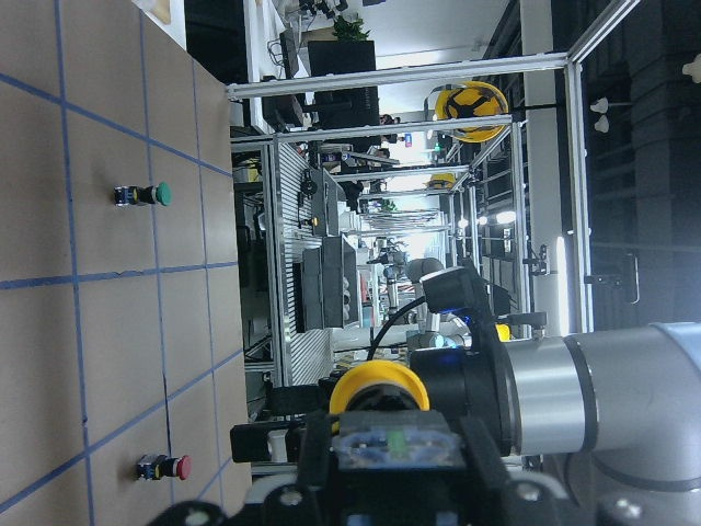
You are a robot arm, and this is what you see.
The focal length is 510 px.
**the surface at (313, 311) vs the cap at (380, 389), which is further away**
the surface at (313, 311)

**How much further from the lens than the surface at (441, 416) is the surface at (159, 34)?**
85.2 cm

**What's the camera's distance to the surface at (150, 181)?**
92.6 cm

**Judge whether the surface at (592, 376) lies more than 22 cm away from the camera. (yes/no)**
yes

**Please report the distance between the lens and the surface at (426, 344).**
48.9 cm

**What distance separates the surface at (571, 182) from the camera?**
130.5 cm

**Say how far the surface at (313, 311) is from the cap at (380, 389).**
204.3 cm

